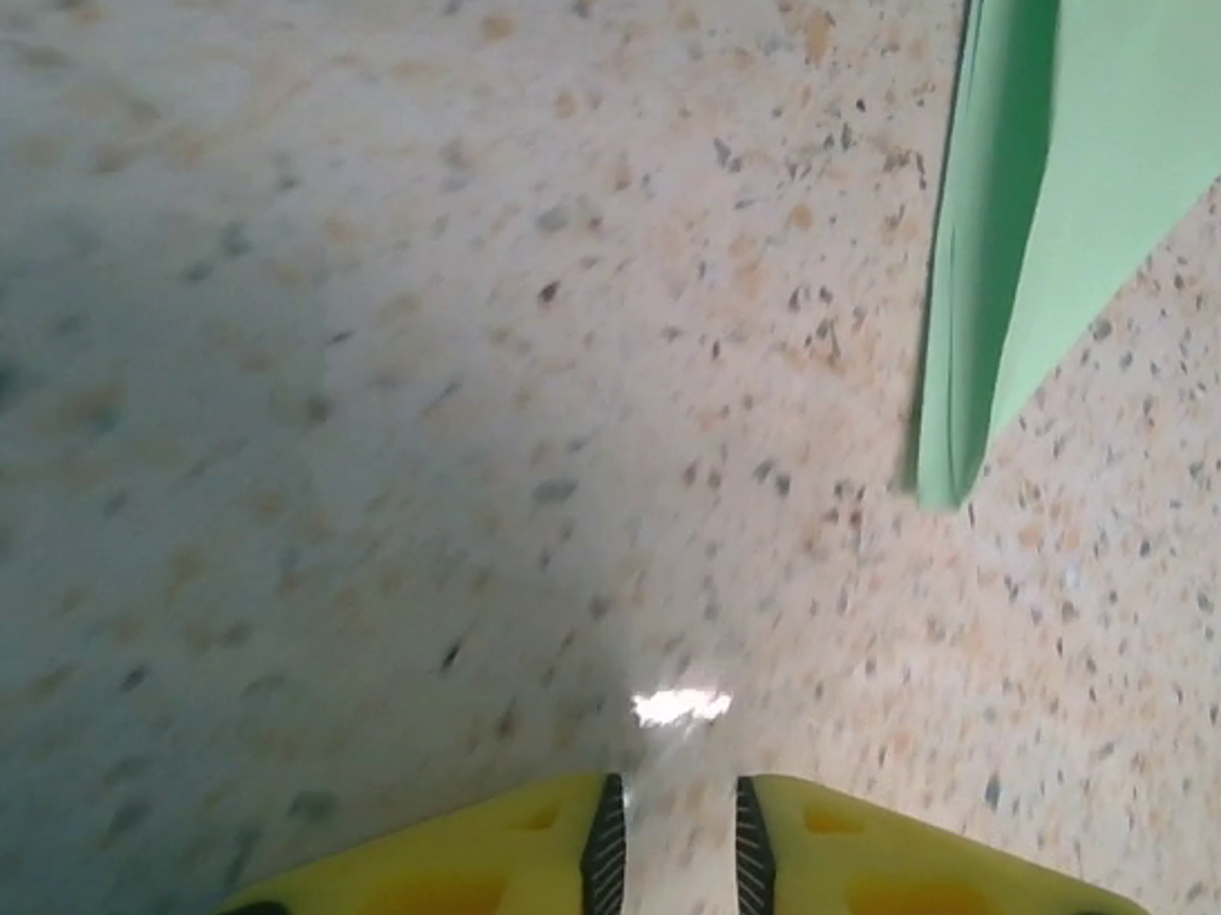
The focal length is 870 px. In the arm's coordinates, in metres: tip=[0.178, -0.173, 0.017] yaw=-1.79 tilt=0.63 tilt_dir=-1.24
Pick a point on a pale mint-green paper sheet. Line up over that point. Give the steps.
Pale mint-green paper sheet: pixel (1119, 79)
Where the gripper would land: (636, 775)
Offset right in the picture ≈ 0.079 m
Offset up in the picture ≈ 0.087 m
Picture right, in the arm's axes = (cos(yaw), sin(yaw)) = (cos(-1.79), sin(-1.79)) = (-0.217, -0.976)
Picture up, in the arm's axes = (-sin(yaw), cos(yaw)) = (0.976, -0.217)
Move = offset right × picture right + offset up × picture up = 0.079 × (-0.217, -0.976) + 0.087 × (0.976, -0.217) = (0.068, -0.096) m
New position = tip + move = (0.178, -0.173) + (0.068, -0.096) = (0.246, -0.269) m
Length of the move = √(0.068² + (-0.096)²) = 0.118 m
Lined up already (within 0.02 m)? 0.118 ≥ 0.02, so no
